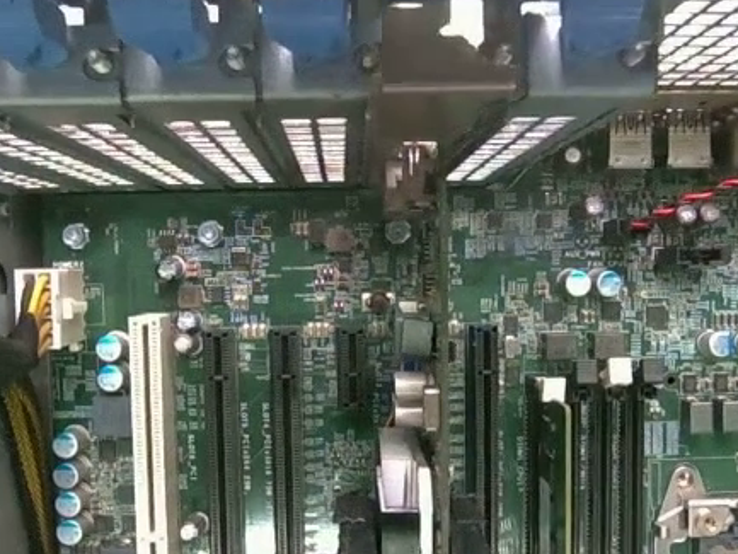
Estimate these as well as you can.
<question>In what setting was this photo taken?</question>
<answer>Inside an open computer case</answer>
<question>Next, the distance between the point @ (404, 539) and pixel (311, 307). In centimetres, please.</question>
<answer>9.7 cm</answer>
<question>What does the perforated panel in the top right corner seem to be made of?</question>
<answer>Metal</answer>
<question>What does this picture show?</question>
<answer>It shows the inside of a computer, with a green circuit board carrying black and white slots, capacitors and cables, below a row of metal slot covers with blue parts along the top.</answer>
